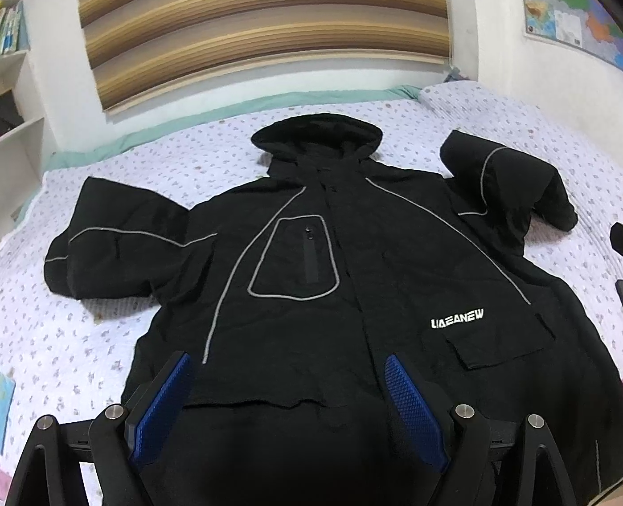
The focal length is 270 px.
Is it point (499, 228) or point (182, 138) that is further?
point (182, 138)

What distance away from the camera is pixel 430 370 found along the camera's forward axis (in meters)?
0.236

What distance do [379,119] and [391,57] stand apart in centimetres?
37.0

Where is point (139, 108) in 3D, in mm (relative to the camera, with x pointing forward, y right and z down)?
(848, -675, -611)

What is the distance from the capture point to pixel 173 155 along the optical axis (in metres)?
0.752

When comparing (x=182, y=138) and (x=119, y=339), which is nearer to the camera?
(x=119, y=339)

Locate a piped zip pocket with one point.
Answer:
(297, 258)

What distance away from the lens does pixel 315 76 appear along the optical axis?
90.7 cm

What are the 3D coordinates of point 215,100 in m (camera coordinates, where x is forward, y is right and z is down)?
(0.906, -0.355, -0.597)

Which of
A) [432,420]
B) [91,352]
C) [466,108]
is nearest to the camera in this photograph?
[432,420]

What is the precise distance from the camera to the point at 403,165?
0.604 m

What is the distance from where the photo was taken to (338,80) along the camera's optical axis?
36.43 inches

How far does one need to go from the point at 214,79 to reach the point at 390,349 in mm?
1057

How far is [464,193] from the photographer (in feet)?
1.267

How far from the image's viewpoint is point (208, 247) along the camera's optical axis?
15.48 inches

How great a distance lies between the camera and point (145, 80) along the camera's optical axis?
2.504 ft

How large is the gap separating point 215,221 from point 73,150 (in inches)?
44.28
